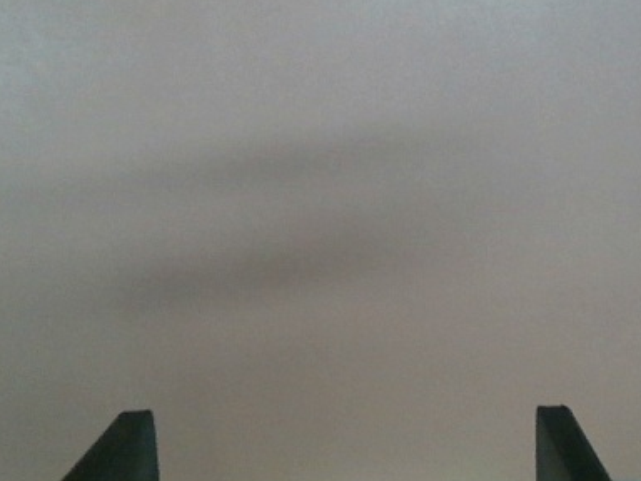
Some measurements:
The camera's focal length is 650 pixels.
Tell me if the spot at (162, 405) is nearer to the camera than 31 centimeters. No
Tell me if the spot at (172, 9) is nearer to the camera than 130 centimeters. Yes
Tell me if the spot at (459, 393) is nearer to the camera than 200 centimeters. Yes
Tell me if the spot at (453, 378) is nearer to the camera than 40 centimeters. No
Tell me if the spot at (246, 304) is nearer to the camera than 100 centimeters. Yes
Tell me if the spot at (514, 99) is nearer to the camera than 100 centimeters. Yes
